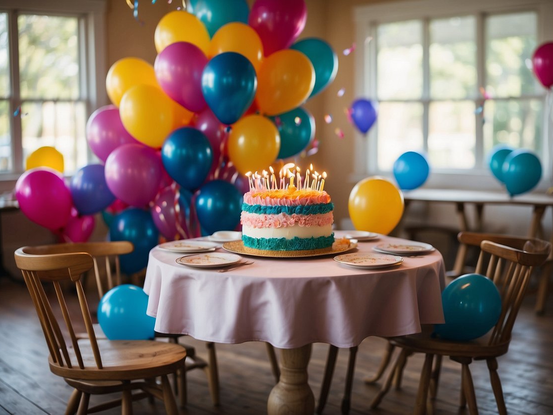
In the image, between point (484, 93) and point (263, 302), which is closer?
point (263, 302)

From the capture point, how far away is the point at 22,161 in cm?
577

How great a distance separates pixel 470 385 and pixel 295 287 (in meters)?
0.90

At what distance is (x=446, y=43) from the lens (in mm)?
6143

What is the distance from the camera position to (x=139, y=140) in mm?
3833

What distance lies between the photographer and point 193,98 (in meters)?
3.72

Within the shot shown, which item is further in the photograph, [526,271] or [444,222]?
[444,222]

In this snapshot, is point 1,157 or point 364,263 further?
point 1,157

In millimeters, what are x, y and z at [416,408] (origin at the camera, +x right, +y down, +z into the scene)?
(526, 759, 2468)

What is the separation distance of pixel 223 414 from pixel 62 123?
3.93 m

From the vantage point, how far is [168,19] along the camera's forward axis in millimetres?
3924

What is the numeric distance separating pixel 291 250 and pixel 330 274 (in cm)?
32

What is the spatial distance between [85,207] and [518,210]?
3610 millimetres

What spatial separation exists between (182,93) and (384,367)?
6.05 feet

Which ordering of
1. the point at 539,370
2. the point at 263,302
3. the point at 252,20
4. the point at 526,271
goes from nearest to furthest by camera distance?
the point at 263,302 < the point at 526,271 < the point at 539,370 < the point at 252,20

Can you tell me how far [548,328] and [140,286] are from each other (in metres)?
2.71

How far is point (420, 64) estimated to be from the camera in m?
6.34

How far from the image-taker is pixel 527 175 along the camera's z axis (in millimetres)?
4706

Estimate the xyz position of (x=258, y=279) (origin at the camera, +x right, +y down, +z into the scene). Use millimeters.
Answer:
(-57, 226, 2072)

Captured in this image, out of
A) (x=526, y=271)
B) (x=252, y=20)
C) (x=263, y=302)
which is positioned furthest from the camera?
(x=252, y=20)

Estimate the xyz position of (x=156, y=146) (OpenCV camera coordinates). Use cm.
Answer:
(-71, -36, 390)

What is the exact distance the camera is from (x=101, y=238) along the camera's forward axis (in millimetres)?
5966

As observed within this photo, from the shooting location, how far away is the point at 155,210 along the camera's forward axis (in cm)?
392
